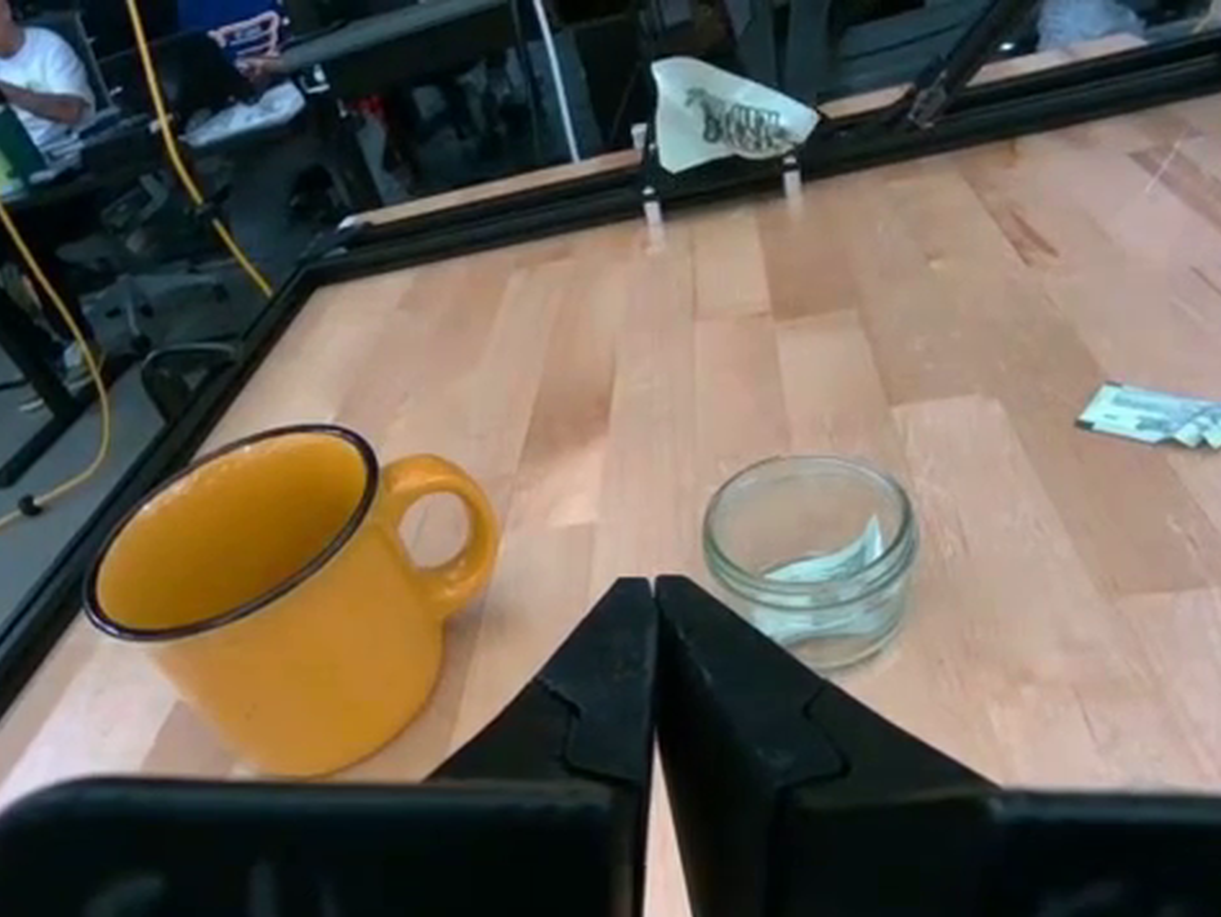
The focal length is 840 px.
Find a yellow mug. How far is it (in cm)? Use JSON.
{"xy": [248, 542], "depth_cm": 35.0}
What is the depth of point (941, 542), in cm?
33.7
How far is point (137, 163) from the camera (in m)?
2.025
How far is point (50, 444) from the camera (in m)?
2.858
